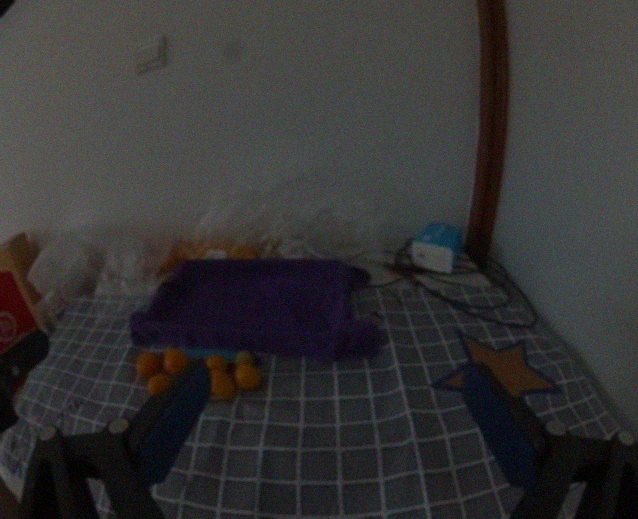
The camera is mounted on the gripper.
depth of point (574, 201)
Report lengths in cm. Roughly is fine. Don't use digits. thirty-six centimetres
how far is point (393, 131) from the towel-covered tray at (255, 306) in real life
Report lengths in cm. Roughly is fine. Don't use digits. forty-eight centimetres
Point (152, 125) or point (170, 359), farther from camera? point (152, 125)
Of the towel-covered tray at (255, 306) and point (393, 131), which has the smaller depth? the towel-covered tray at (255, 306)
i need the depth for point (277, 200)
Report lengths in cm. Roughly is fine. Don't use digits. sixty-five centimetres
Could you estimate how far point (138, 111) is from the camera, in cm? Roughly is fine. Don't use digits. fifty-six centimetres
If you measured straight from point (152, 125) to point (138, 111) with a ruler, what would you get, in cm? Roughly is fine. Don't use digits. six centimetres
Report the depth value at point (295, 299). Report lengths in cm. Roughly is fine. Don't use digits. fifty-one centimetres
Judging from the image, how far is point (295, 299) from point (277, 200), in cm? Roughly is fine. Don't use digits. twenty-five centimetres
